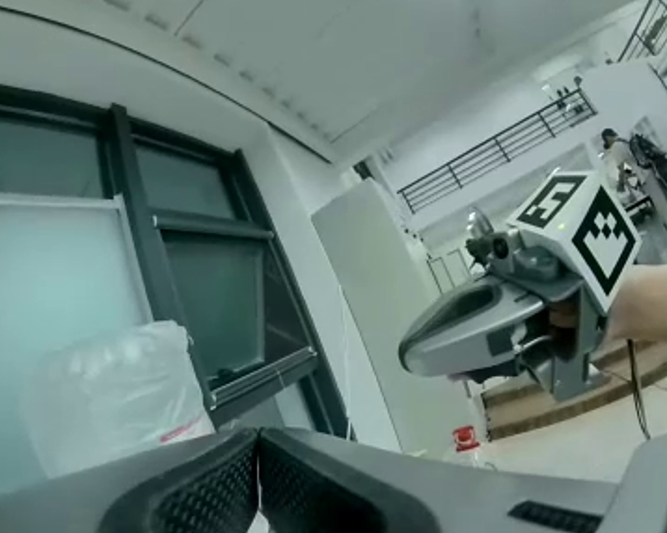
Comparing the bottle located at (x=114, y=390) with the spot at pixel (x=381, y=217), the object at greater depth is the spot at pixel (x=381, y=217).
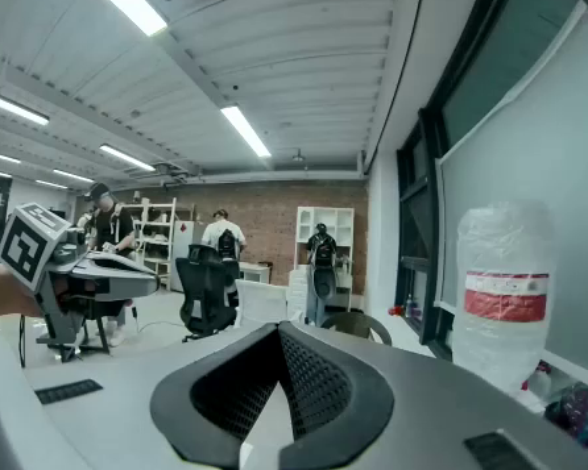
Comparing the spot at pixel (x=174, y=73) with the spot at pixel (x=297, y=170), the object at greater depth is the spot at pixel (x=297, y=170).
